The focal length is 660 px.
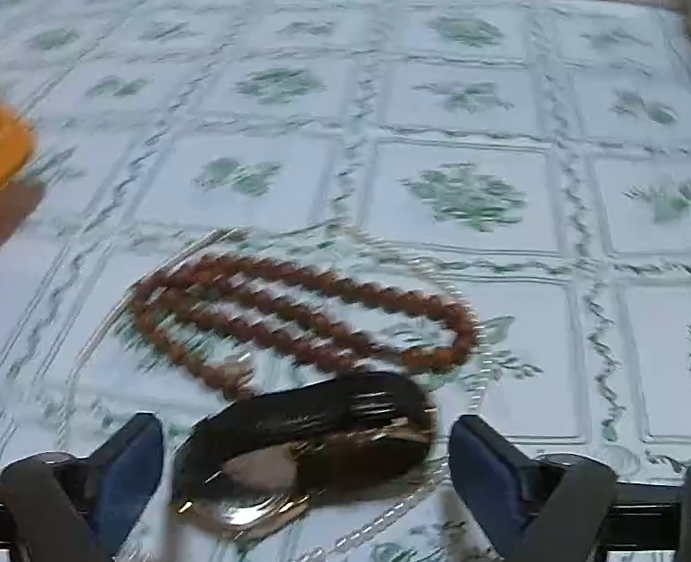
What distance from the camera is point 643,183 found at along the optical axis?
27.8 centimetres

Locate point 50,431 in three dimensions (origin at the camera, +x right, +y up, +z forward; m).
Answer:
(-0.094, -0.049, 0.196)

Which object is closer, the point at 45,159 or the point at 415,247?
the point at 415,247

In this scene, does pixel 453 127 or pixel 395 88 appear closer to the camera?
pixel 453 127

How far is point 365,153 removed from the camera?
0.302 metres

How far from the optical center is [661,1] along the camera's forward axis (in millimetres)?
431

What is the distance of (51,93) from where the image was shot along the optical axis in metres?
0.365

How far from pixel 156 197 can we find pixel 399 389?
162 millimetres

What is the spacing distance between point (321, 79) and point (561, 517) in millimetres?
312

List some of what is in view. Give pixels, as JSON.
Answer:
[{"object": "thin pearl chain", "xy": [371, 530]}, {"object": "black-strapped wristwatch", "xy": [309, 445]}, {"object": "brown bead necklace", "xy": [300, 311]}]

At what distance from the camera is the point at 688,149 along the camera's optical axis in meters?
0.297

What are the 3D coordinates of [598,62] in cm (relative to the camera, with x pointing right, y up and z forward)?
(15.3, 13.0, 36.5)

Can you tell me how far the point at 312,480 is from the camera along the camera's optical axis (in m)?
0.180

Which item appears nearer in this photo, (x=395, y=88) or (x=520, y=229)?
(x=520, y=229)

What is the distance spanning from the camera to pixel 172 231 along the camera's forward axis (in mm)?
267

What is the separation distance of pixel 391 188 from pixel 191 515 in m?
0.163

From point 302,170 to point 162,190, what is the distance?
6.3cm

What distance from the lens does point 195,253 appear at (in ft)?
0.842
